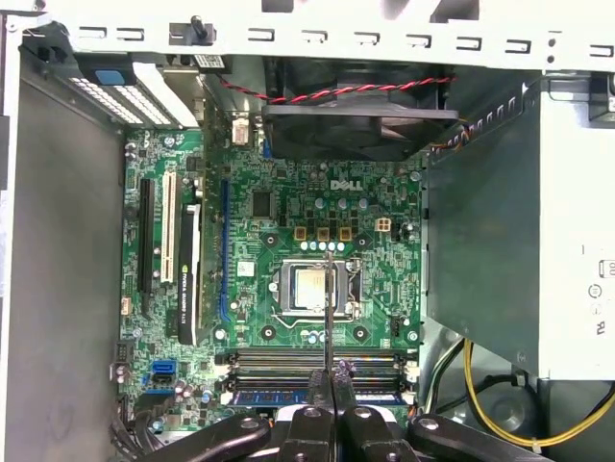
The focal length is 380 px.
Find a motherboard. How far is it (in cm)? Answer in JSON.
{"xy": [233, 228], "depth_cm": 31.1}
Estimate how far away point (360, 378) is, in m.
0.305
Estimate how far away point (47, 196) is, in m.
0.216
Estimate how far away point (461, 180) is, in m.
0.262
